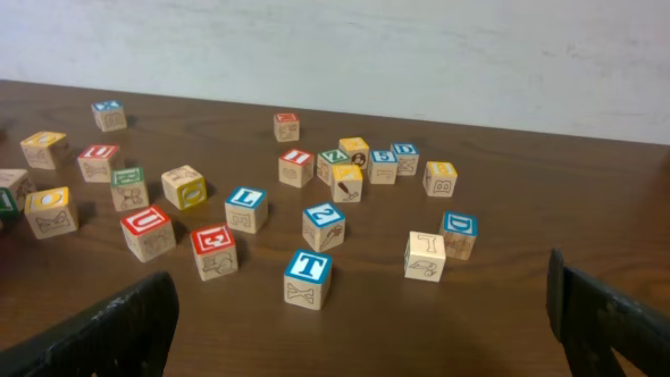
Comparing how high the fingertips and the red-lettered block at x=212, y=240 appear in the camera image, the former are lower.
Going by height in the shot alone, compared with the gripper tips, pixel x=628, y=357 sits lower.
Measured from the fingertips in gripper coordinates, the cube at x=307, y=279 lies 4cm left, 12cm down and 14cm forward.
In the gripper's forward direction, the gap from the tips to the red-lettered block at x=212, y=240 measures 17cm.
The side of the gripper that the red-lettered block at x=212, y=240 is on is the left.
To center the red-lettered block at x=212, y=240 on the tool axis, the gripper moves 12cm left and 10cm down.
